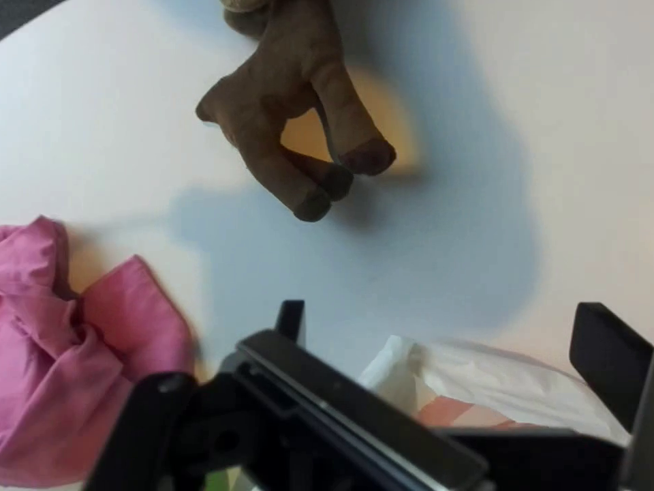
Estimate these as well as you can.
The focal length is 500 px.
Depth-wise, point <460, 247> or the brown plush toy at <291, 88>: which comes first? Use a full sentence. Between point <460, 247> and the brown plush toy at <291, 88>, the one that comes first in depth is the brown plush toy at <291, 88>.
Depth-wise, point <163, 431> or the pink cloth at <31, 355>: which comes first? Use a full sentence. Between point <163, 431> and the pink cloth at <31, 355>, the one that comes first in depth is point <163, 431>.
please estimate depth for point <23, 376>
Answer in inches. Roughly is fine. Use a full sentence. The camera is separated from point <23, 376> by 14 inches.
